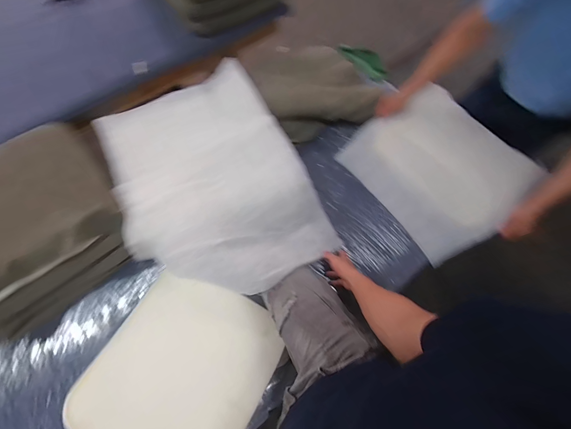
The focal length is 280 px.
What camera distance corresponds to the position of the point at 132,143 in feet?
2.83

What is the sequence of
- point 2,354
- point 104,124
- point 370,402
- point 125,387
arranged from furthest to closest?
point 104,124 → point 2,354 → point 125,387 → point 370,402

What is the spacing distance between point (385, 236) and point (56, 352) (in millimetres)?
992

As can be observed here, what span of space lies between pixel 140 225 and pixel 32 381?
0.47 m

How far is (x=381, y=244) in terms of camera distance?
0.92m

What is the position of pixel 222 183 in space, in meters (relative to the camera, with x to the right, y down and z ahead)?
(-0.178, -0.088, 0.799)

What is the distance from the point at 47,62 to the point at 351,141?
1.15 m

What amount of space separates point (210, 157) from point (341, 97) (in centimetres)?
49.2

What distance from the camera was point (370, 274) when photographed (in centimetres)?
88.6

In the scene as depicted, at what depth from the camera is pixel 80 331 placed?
30.25 inches

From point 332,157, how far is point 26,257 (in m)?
0.90

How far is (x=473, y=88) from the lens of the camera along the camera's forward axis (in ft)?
3.52

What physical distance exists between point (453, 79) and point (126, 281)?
160.4 cm

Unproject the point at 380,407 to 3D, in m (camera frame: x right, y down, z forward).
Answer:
(0.177, 0.359, 0.530)

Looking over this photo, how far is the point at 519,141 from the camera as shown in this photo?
1112 millimetres

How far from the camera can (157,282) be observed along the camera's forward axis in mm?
743

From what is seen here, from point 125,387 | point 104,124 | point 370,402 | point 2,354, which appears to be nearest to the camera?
point 370,402

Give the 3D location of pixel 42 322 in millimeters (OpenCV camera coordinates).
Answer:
(-676, 301, 785)

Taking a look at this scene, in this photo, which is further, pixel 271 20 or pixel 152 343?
pixel 271 20

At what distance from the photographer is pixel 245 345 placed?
0.74 meters

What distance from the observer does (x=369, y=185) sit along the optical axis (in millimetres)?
971

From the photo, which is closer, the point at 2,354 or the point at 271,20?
the point at 2,354
